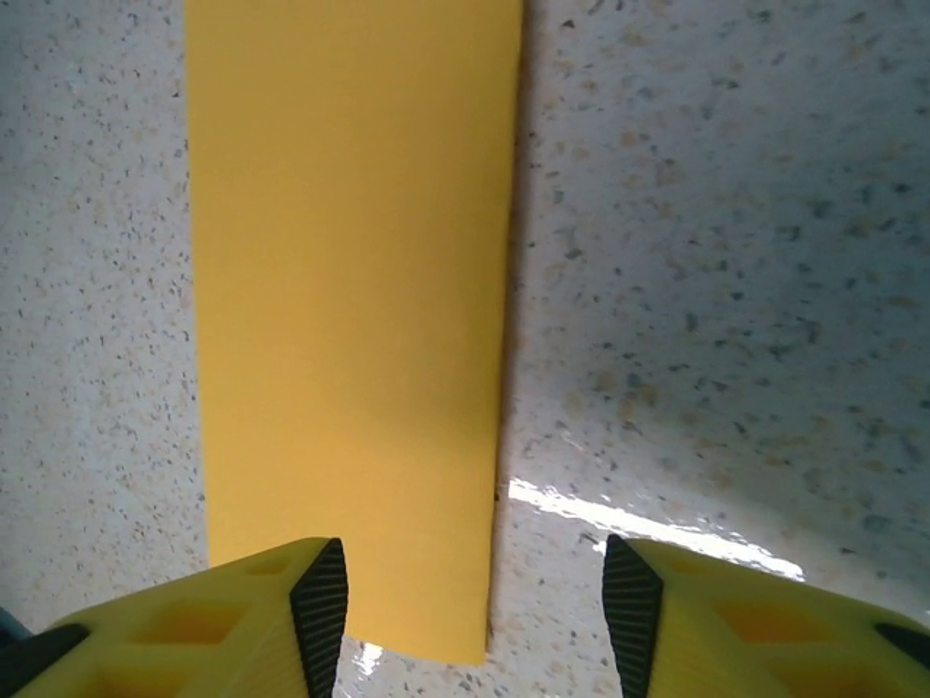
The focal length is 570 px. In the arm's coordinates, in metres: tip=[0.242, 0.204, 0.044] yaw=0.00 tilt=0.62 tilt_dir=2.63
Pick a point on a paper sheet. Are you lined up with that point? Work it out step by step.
Paper sheet: at (353, 119)
Spot straight below the gripper: (564, 487)
Offset right in the picture ≈ -0.052 m
Offset up in the picture ≈ 0.082 m
Picture right, in the arm's axes = (cos(yaw), sin(yaw)) = (cos(0.00), sin(0.00)) = (1.000, 0.000)
Picture up, in the arm's axes = (-sin(yaw), cos(yaw)) = (0.000, 1.000)
Move = offset right × picture right + offset up × picture up = -0.052 × (1.000, 0.000) + 0.082 × (0.000, 1.000) = (-0.052, 0.082) m
Goal = tip + move = (0.242, 0.204) + (-0.052, 0.082) = (0.190, 0.286) m
Length of the move = √((-0.052)² + 0.082²) = 0.097 m
Lined up (within 0.02 m)? 0.097 ≥ 0.02, so no
